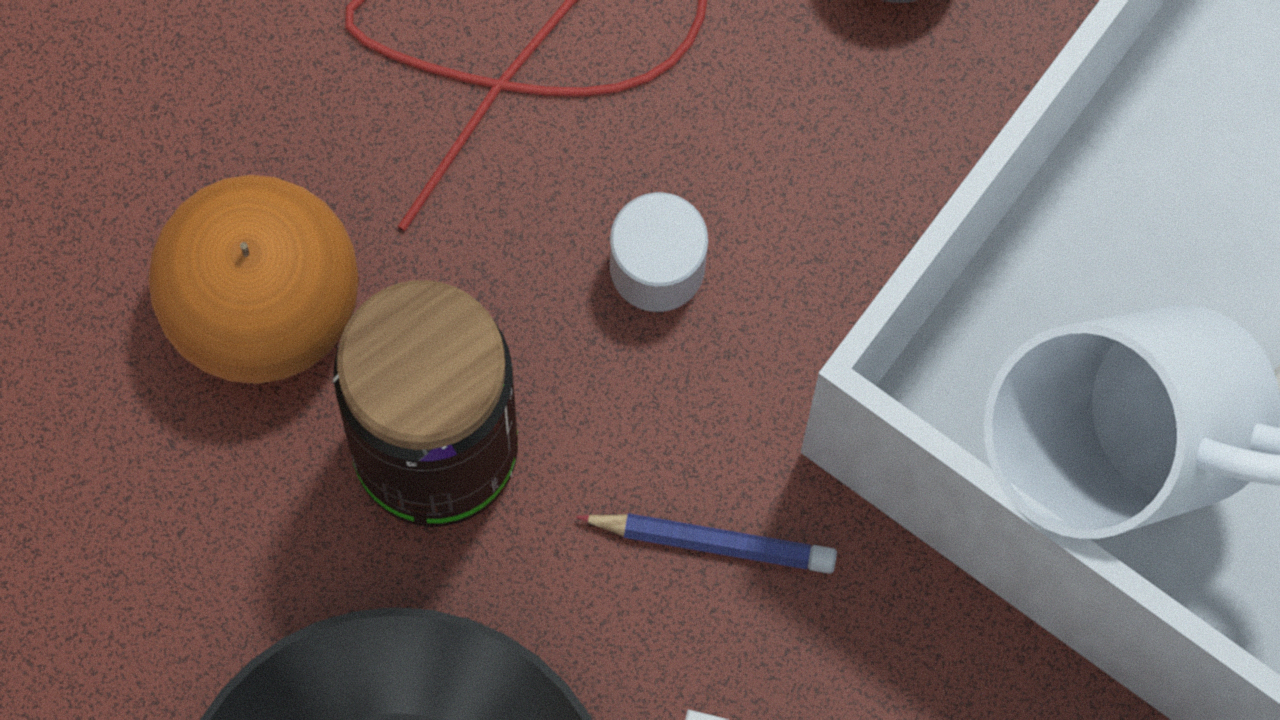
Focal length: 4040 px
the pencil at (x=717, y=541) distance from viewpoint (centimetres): 146
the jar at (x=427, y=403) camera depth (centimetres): 134
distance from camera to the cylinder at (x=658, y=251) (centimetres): 145
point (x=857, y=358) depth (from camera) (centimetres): 136
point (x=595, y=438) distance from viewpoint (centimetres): 147
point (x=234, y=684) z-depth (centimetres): 143
